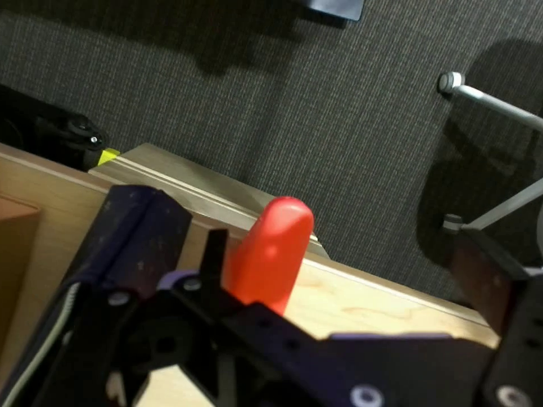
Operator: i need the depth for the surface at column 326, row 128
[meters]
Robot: 1.064 meters
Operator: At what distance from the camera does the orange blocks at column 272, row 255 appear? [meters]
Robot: 0.273 meters
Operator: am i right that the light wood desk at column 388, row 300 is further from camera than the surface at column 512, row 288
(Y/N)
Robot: Y
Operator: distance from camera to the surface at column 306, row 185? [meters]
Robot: 1.096 meters
